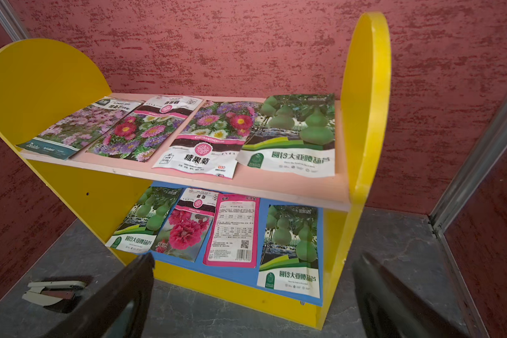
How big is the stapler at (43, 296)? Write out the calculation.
Real span ~ 14.5 cm
Edge pixels: (22, 296), (79, 296)
Span in pixels = 79 - 22 = 57 px
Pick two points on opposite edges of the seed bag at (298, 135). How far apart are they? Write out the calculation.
Real span ~ 11.5 cm
Edge pixels: (249, 136), (334, 135)
Span in pixels = sqrt((334 - 249)**2 + (136 - 135)**2) = 85 px
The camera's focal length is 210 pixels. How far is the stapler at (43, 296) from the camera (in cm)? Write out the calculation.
Depth = focal length * real span / span in pixels = 210 * 14.5 / 57 = 53.4 cm
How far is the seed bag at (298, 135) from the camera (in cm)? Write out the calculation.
Depth = focal length * real span / span in pixels = 210 * 11.5 / 85 = 28.4 cm
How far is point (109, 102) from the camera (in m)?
0.424
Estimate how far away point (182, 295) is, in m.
0.529
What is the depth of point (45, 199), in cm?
70.8
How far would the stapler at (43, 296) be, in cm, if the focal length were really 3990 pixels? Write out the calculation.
Depth = focal length * real span / span in pixels = 3990 * 14.5 / 57 = 1015.0 cm
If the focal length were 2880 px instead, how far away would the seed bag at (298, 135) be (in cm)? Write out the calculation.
Depth = focal length * real span / span in pixels = 2880 * 11.5 / 85 = 389.6 cm
